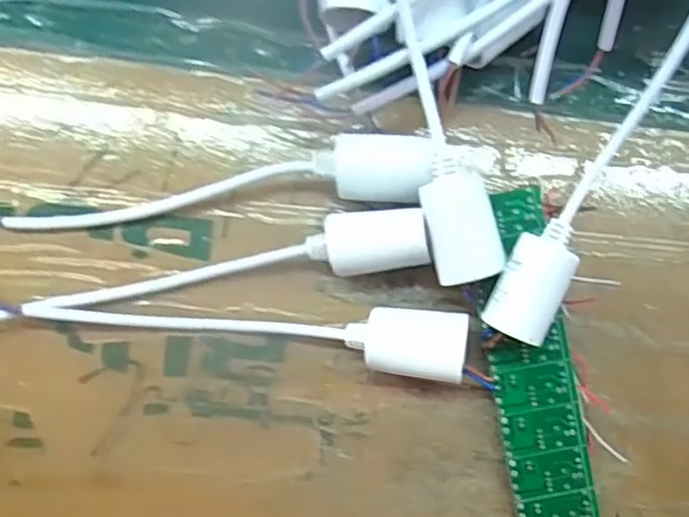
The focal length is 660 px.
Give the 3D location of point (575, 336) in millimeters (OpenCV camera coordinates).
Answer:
(114, 38, 309)

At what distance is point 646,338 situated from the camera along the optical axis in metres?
0.302

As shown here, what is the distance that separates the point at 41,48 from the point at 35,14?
0.053 ft

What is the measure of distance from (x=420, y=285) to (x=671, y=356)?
0.426 feet

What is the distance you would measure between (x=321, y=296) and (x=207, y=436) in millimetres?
82

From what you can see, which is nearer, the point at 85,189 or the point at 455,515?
the point at 455,515

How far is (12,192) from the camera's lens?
33.7 cm

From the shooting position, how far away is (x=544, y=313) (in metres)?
0.276

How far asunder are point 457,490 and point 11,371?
0.665 ft

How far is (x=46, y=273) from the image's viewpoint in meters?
0.332

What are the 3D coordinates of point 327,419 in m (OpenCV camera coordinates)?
(-0.007, 0.077, 0.315)

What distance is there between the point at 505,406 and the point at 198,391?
0.459ft

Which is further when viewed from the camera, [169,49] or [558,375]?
[169,49]

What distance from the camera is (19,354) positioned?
1.074ft

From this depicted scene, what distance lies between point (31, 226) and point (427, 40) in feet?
0.621

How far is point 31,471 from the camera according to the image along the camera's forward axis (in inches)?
12.48

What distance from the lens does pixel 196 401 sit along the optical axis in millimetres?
318

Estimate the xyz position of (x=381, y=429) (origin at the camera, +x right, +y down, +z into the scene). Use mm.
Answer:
(18, 82, 313)

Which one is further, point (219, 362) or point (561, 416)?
point (219, 362)

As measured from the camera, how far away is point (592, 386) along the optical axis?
301 millimetres

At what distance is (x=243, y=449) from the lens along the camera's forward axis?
1.026ft
